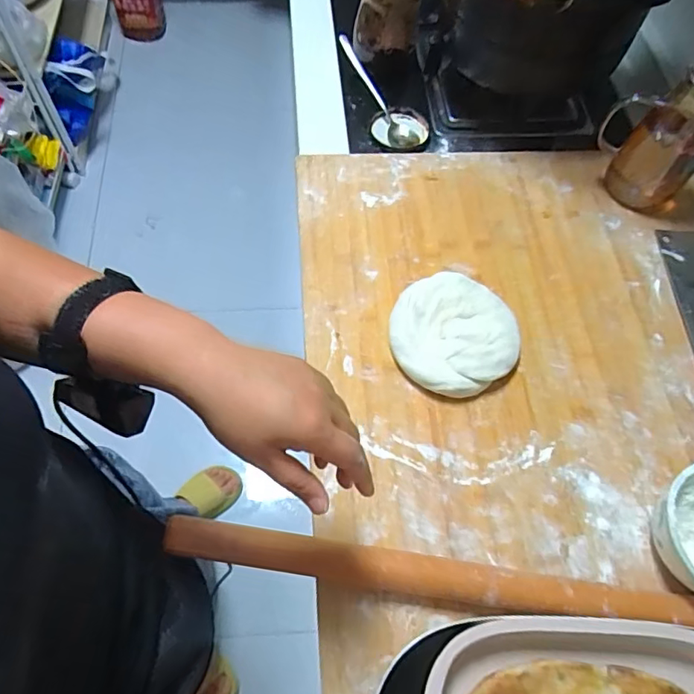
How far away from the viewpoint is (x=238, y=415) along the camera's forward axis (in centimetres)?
32.4

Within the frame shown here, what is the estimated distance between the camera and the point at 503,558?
1.712 feet

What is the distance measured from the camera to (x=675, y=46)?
29.67 inches

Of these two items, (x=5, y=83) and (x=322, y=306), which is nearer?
(x=322, y=306)

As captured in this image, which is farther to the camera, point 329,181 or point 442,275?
point 329,181

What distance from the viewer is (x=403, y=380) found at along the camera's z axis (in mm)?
596

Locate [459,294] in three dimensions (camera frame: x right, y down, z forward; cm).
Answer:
(12.5, -6.0, 60.9)

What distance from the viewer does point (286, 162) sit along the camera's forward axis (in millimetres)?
2264

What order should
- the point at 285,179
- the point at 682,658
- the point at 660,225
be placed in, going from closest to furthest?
1. the point at 682,658
2. the point at 660,225
3. the point at 285,179

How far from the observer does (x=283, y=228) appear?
240.6 centimetres

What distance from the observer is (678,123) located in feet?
1.975

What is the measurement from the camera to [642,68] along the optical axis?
784 millimetres

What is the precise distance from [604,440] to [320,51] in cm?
94.7

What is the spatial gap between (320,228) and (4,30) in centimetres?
105.1

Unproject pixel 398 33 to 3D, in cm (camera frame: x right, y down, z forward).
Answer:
(6.9, -42.1, 71.3)

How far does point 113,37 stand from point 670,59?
2.036m

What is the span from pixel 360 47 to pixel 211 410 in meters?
0.682

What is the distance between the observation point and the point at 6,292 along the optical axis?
1.088ft

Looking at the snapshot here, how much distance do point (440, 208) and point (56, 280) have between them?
0.488 meters

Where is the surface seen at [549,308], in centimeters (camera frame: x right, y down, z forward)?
(23.4, -4.7, 64.2)

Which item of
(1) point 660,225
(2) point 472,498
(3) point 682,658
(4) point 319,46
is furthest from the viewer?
(4) point 319,46

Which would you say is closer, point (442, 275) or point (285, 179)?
point (442, 275)

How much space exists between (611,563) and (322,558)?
0.272 metres
